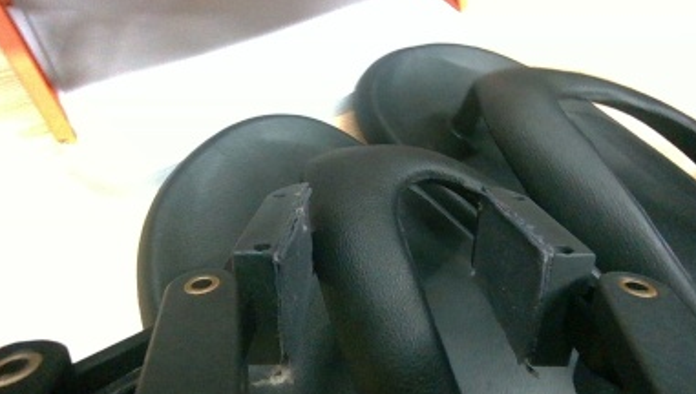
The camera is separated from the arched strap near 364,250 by 0.090 m.
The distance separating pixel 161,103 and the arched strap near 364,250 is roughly 0.162 m.
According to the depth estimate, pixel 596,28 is 0.302 m from the camera.
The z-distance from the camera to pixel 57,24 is 0.223 m.
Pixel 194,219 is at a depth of 0.168 m.
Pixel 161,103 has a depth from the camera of 0.204 m.
